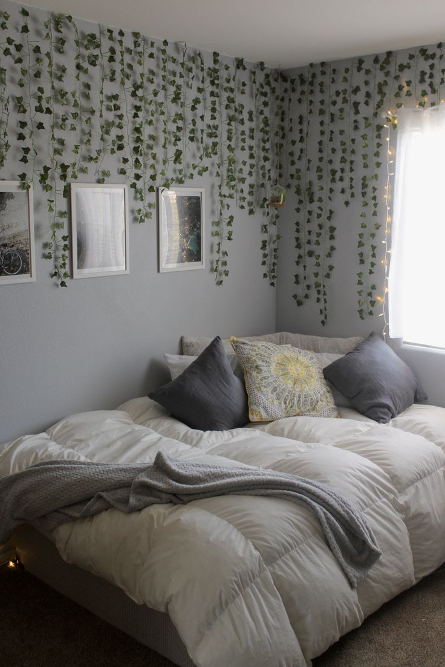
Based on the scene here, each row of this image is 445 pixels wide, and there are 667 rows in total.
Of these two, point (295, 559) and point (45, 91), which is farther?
point (45, 91)

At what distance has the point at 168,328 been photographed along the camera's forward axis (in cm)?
396

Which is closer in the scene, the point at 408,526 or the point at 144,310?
the point at 408,526

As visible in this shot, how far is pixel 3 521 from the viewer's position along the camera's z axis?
273 cm

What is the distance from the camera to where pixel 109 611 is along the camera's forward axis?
2.63 m

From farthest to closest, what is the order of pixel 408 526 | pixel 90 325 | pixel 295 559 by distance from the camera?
pixel 90 325
pixel 408 526
pixel 295 559

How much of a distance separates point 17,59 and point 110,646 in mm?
2461

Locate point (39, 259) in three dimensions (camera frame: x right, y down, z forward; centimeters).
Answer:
(-86, -35, 323)

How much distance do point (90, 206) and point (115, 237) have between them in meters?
0.22

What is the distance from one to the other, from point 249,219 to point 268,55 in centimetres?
97

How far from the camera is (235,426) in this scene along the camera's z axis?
355 centimetres

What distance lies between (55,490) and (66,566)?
361 millimetres

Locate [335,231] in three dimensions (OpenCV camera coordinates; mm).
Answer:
(712, -644, 4309)

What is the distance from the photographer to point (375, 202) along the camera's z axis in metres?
4.07

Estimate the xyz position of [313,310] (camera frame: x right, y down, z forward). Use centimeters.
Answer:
(60, -15, 451)

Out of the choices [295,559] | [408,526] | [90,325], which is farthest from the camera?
[90,325]

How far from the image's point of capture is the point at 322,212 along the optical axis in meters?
4.34

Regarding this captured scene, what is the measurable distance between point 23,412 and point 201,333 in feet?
4.17

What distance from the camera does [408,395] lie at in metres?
3.79

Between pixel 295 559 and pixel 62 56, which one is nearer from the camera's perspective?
pixel 295 559

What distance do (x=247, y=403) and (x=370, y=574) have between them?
1.25 m

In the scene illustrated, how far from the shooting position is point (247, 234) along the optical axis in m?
4.39

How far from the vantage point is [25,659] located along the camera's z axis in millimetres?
2477
